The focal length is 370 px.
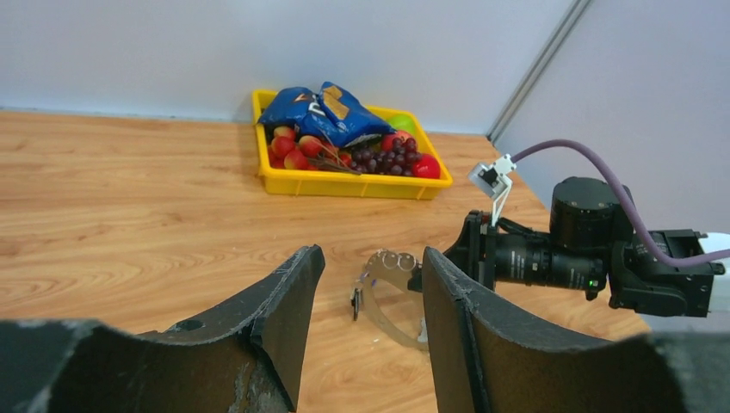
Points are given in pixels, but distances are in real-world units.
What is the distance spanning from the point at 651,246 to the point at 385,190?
443 millimetres

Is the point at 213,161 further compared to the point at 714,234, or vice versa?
the point at 213,161

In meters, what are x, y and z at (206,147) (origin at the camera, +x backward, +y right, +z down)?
(-0.665, -0.297, -0.112)

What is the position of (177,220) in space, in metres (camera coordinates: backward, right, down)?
(-0.542, -0.284, 0.016)

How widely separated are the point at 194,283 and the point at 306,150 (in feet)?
0.94

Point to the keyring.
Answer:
(391, 293)

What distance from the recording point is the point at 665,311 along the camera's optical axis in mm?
339

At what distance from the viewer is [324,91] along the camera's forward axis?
2.296 feet

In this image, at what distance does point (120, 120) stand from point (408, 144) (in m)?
0.52

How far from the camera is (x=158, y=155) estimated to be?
2.022 ft

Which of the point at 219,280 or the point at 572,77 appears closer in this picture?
the point at 219,280

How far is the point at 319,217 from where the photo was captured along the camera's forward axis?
0.64m

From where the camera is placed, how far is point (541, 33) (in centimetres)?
90.6

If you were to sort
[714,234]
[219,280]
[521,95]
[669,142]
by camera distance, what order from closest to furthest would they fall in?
[714,234] < [219,280] < [669,142] < [521,95]

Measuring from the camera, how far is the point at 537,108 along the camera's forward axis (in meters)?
1.00

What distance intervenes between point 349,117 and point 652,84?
63.1cm

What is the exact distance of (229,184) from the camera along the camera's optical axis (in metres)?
0.62

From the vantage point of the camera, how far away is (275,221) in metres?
0.60
